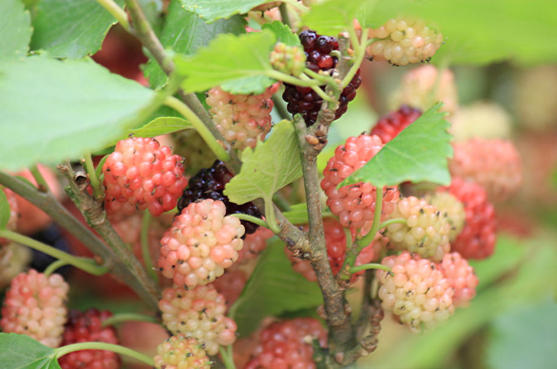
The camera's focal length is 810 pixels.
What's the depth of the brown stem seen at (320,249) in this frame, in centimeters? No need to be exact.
about 18 cm

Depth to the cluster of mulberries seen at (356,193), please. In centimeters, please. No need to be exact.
about 18 cm

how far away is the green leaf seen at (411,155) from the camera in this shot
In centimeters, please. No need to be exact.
about 17 cm

